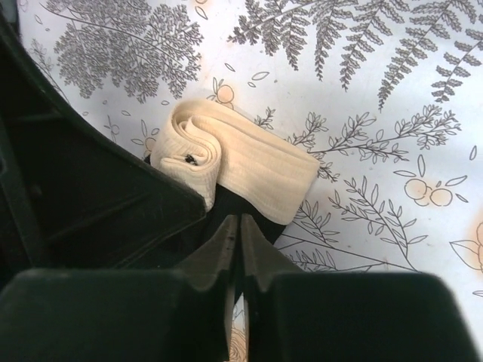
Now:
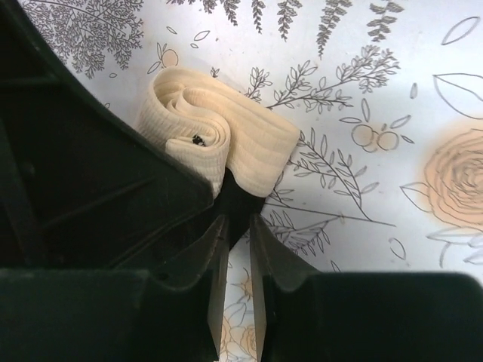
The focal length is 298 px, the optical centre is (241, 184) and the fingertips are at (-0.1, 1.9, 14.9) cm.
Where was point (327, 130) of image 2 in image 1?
[379, 179]
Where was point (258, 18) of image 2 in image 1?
[320, 66]
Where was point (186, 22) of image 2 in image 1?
[245, 61]
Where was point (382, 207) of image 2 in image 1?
[428, 258]
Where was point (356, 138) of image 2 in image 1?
[409, 191]
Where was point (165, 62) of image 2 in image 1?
[220, 97]
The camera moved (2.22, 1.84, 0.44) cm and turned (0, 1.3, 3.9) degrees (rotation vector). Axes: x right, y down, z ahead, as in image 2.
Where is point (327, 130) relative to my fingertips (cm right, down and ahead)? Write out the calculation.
Same point in image 1: (379, 179)
Lens distortion: small
With the camera's turn undone = (379, 179) rotated by (0, -1.3, -3.9) degrees = (370, 170)
Disparity in x = 370 - 327 = 43 px
Pixels from centre = 370 - 241 = 129 px
Depth = (focal length * move right - pixels from centre * move ahead) / disparity = (298 * 2.22 - 129 * 0.44) / 43 = (661.56 - 56.76) / 43 = 604.8 / 43 = 14.1 cm
Right of the camera = (x - centre x) * depth / focal length = (327 - 241) * 14.1 / 298 = 4.1 cm
Down from the camera = (y - centre y) * depth / focal length = (130 - 184) * 14.1 / 298 = -2.6 cm
From the fingertips = (right, down, depth) - fingertips = (4.1, -2.6, 14.1) - (-0.1, 1.9, 14.9) = (4.2, -4.5, -0.8) cm
If I closed now, would that point be between the fingertips? no
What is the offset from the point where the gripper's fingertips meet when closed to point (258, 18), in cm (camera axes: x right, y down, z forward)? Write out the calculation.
Same point in image 1: (320, 66)
Lens distortion: small
With the camera's turn undone = (320, 66) rotated by (0, -1.3, -3.9) degrees = (305, 62)
Disparity in x = 305 - 258 = 47 px
Pixels from centre = 305 - 241 = 64 px
Depth = (focal length * move right - pixels from centre * move ahead) / disparity = (298 * 2.22 - 64 * 0.44) / 47 = (661.56 - 28.16) / 47 = 633.4 / 47 = 13.5 cm
Right of the camera = (x - centre x) * depth / focal length = (258 - 241) * 13.5 / 298 = 0.8 cm
Down from the camera = (y - centre y) * depth / focal length = (18 - 184) * 13.5 / 298 = -7.5 cm
From the fingertips = (right, down, depth) - fingertips = (0.8, -7.5, 13.5) - (-0.1, 1.9, 14.9) = (0.9, -9.4, -1.4) cm
If I closed now, would that point be between the fingertips? no
